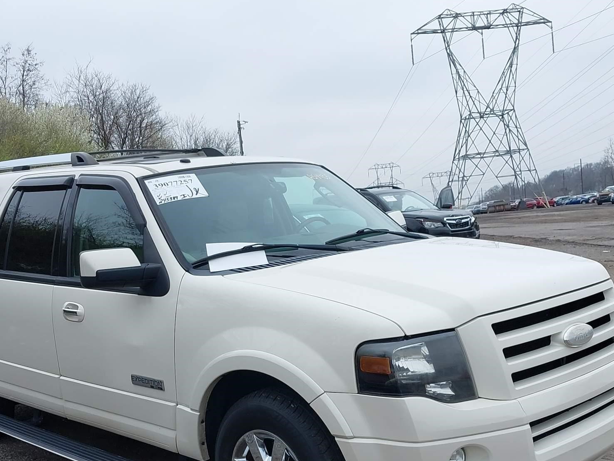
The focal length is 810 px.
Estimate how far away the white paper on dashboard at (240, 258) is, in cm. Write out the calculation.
Edges: (208, 263), (267, 256)
True span: about 30.8 cm
Span in the image = sqrt((267 - 208)^2 + (263 - 256)^2) = 59 px
Distance = focal length * true span / span in the image = 810 * 30.8 / 59 = 422.8 cm
